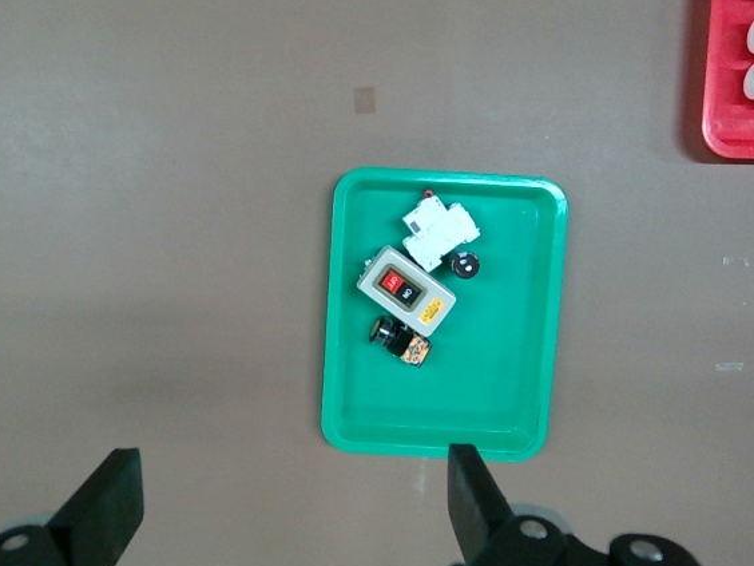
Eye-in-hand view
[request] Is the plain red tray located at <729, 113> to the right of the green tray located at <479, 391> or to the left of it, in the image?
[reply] Right
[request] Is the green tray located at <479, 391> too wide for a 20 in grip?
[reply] No
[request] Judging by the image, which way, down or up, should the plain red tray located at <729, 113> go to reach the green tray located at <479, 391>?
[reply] Down
